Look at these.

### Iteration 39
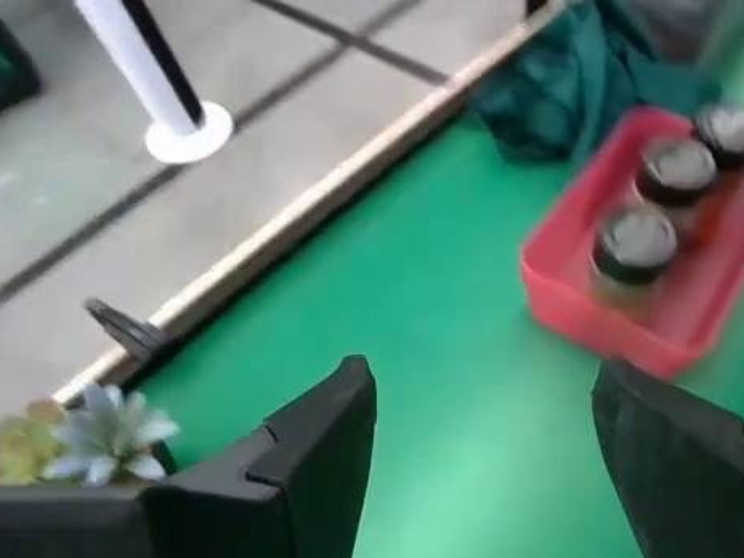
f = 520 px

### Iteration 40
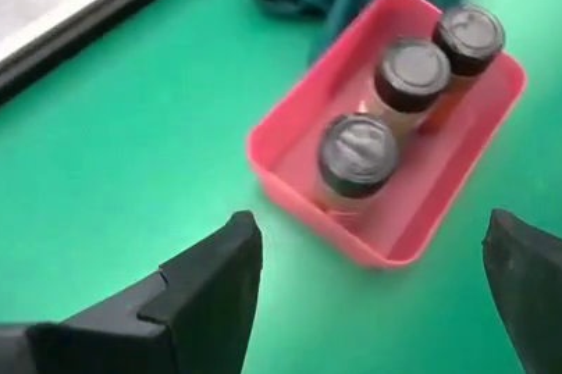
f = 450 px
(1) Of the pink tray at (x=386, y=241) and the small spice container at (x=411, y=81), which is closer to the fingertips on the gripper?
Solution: The small spice container.
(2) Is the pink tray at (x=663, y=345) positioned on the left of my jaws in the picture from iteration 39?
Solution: No.
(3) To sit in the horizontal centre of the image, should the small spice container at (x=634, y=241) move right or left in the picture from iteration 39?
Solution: Left.
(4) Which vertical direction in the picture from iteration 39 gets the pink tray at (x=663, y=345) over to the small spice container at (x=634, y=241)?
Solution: Up.
